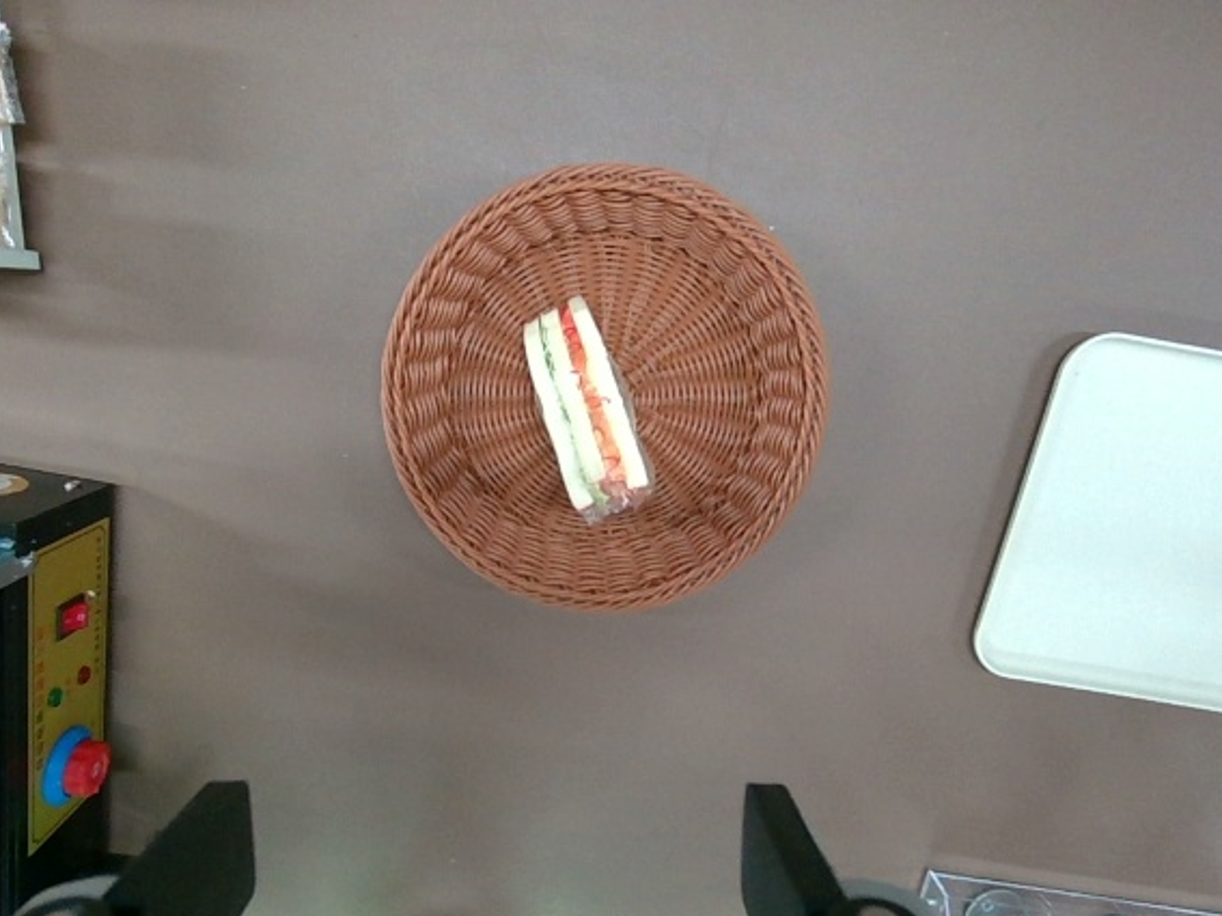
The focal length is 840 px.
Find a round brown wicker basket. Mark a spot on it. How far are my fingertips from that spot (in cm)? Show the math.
Where the fingertips would meet: at (504, 796), depth: about 16.3 cm
Round brown wicker basket: at (733, 281), depth: about 56.0 cm
Ahead = object depth - fingertip depth = 56.0 - 16.3 = 39.7 cm
Right of the fingertips: about 12.5 cm
Down from the fingertips: about -21.8 cm
Straight-line distance = sqrt(ahead^2 + right^2 + down^2) = sqrt(39.7^2 + 12.5^2 + (-21.8)^2) = 47.0 cm
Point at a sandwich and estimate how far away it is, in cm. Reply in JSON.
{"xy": [587, 410], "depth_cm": 51.2}
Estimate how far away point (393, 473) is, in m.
0.626
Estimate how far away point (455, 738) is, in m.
0.684
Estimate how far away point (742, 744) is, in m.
0.679
